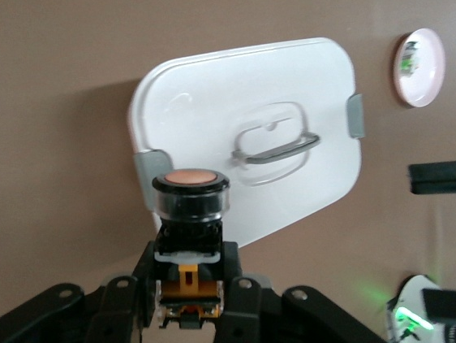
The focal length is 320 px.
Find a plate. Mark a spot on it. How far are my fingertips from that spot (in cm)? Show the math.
Where the fingertips would meet: at (191, 270), depth ≈ 16.4 cm
Plate: at (418, 67), depth ≈ 75.7 cm
Ahead = object depth - fingertip depth = 75.7 - 16.4 = 59.3 cm
Right of the fingertips ≈ 51.3 cm
Down from the fingertips ≈ -26.7 cm
Straight-line distance = √(ahead² + right² + down²) = √(59.3² + 51.3² + (-26.7)²) = 82.8 cm
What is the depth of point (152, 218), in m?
0.495
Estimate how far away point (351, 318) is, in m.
0.098
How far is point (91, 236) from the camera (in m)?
0.455
